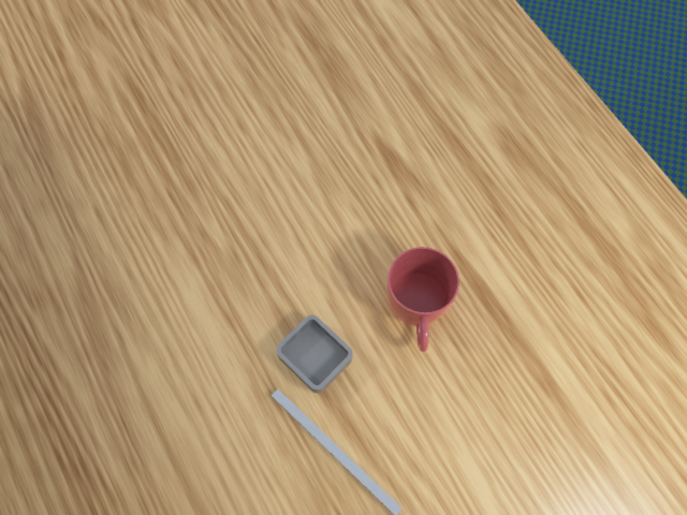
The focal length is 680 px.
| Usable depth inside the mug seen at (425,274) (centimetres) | 7 cm |
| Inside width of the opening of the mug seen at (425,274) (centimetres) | 8 cm |
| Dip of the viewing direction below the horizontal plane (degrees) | 68 degrees |
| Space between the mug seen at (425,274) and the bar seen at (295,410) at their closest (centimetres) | 15 cm |
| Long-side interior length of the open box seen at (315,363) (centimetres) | 7 cm |
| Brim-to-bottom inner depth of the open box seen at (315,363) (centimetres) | 2 cm |
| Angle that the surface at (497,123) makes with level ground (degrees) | 0 degrees |
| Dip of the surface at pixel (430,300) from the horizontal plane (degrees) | 0 degrees |
